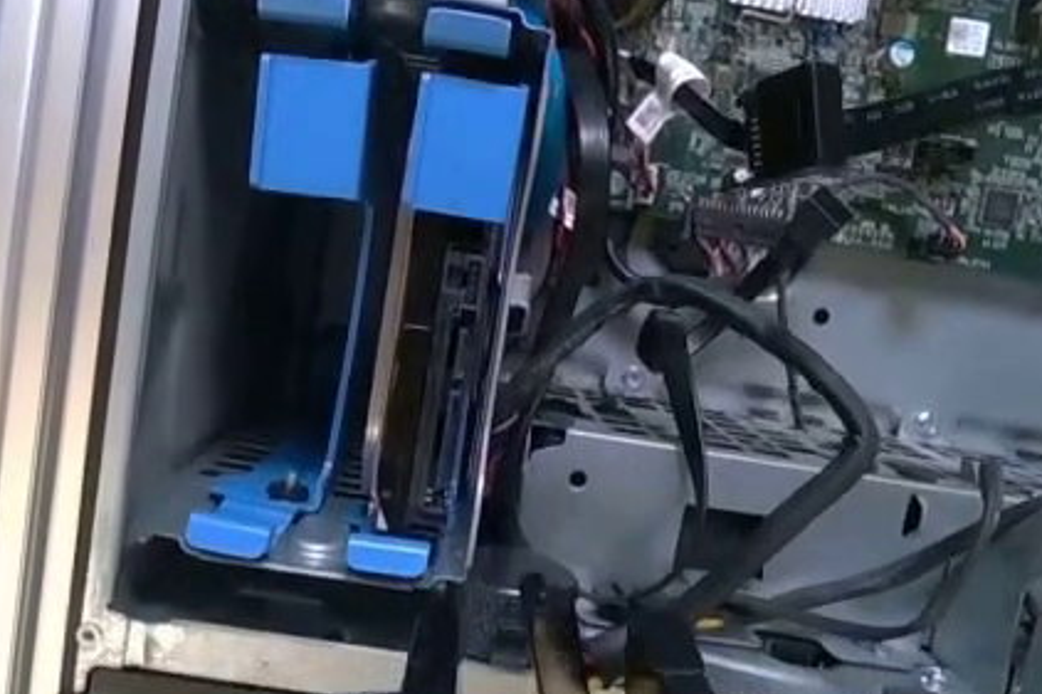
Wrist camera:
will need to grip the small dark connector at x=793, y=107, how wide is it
approx. 1.2 cm
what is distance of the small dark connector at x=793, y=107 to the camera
approx. 13.0 cm
